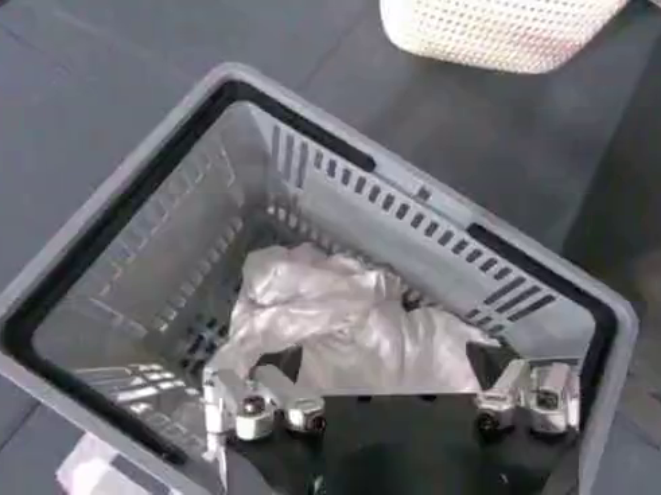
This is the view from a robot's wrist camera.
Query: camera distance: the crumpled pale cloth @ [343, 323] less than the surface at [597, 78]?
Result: Yes
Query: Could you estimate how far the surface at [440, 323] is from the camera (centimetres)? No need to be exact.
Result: 50 centimetres
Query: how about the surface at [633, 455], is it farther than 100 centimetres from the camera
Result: No
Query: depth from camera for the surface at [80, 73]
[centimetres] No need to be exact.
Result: 69 centimetres
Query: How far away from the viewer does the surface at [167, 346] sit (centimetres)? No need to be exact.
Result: 52 centimetres
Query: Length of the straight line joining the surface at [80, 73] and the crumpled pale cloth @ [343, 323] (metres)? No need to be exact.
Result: 0.56 metres
